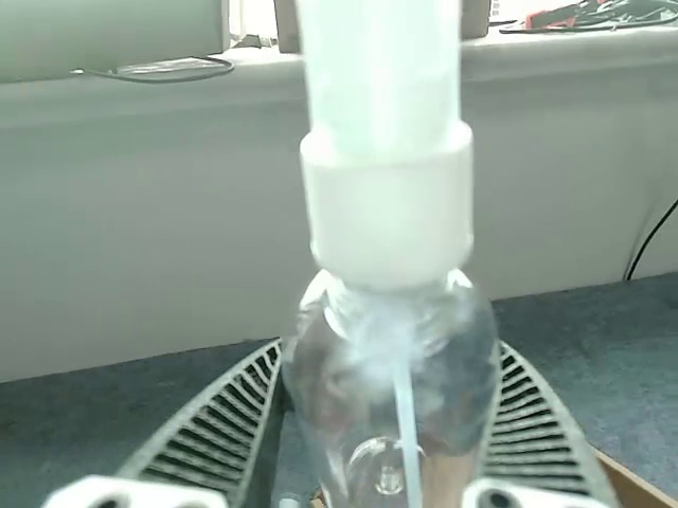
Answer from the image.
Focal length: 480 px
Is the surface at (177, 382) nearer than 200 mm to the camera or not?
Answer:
No.
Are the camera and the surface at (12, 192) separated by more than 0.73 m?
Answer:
No.
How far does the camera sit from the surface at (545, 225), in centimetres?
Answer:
49.5 cm.
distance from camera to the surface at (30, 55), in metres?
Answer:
Roughly 0.330 m from the viewpoint.
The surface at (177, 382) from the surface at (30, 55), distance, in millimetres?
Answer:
About 289 mm apart.
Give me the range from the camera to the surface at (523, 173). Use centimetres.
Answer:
Roughly 46.1 cm.
